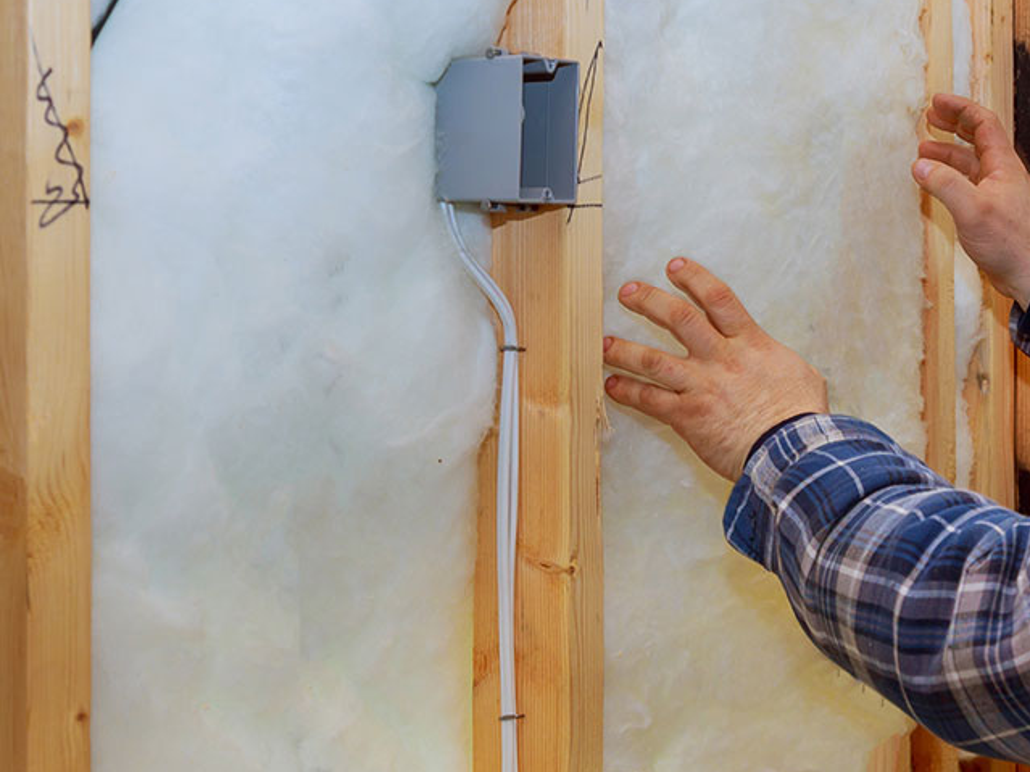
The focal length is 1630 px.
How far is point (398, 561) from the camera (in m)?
0.965
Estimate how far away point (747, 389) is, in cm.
96.8
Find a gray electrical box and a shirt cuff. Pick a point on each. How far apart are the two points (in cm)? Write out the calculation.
Gray electrical box: pixel (508, 131), depth ~ 94.4 cm
Shirt cuff: pixel (772, 468), depth ~ 90.6 cm
Gap in the image plane ~ 24.5 cm
Depth gap = 94.4 - 90.6 = 3.8 cm
Distance = sqrt(gap in the image plane**2 + depth gap**2) = sqrt(24.5**2 + 3.8**2) = 24.8 cm
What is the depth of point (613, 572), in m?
1.053
